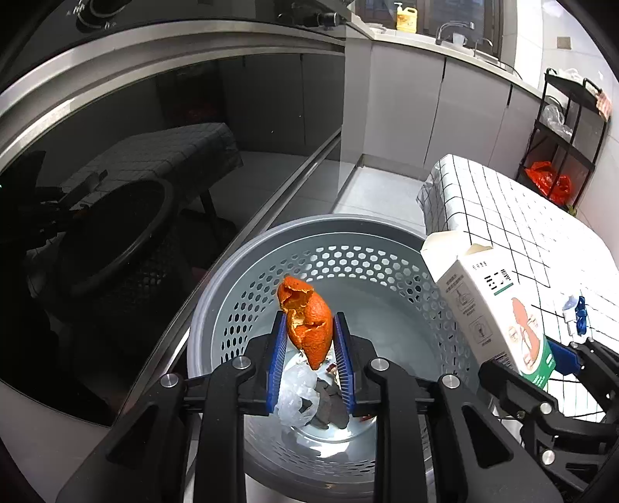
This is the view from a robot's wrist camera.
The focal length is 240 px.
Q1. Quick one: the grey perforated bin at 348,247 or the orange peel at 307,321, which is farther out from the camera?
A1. the grey perforated bin

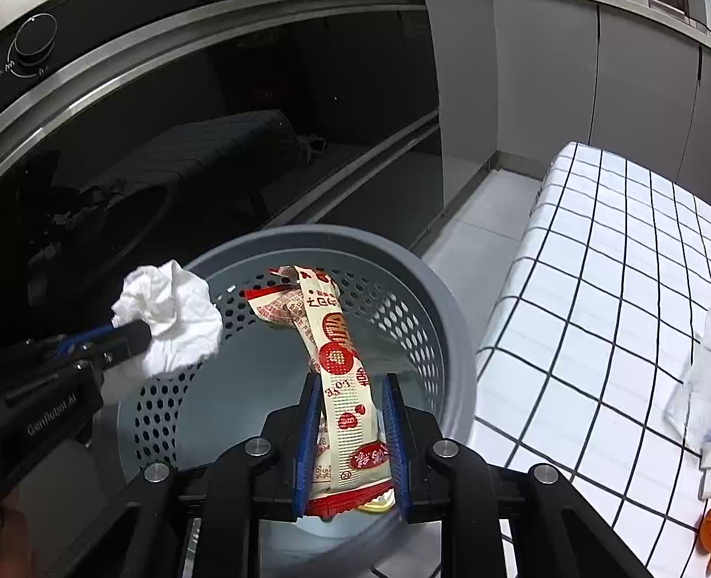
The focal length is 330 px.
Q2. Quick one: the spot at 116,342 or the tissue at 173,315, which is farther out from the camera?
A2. the tissue at 173,315

